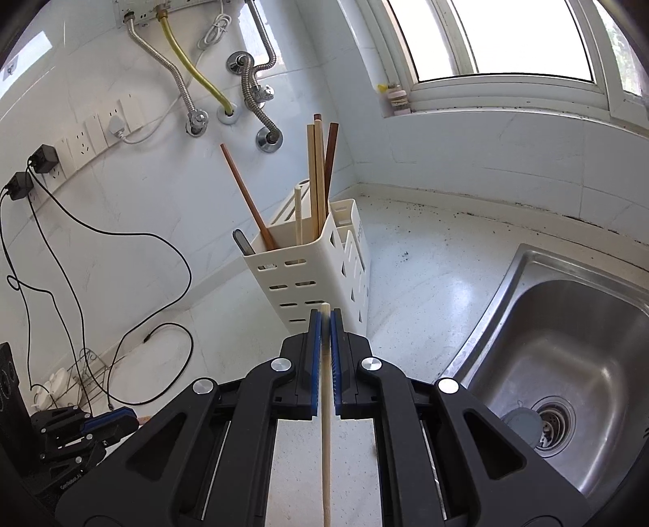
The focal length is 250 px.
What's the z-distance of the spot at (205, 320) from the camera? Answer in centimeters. 44.8
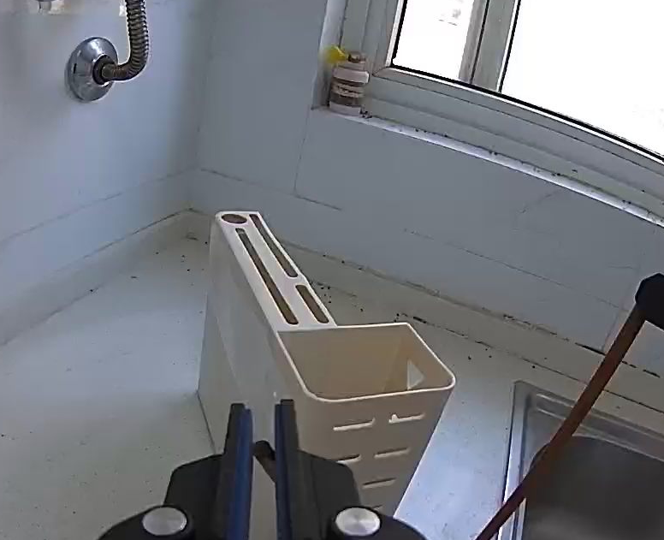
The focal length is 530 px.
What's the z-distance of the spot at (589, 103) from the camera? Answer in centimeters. 62.1
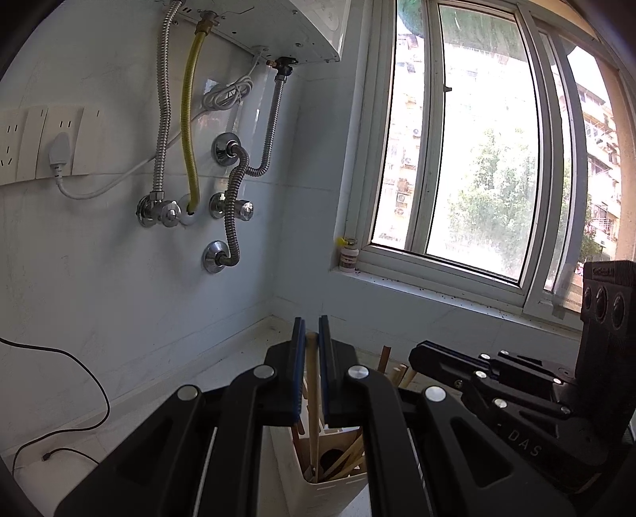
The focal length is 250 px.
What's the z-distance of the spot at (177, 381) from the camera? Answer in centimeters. 39.7
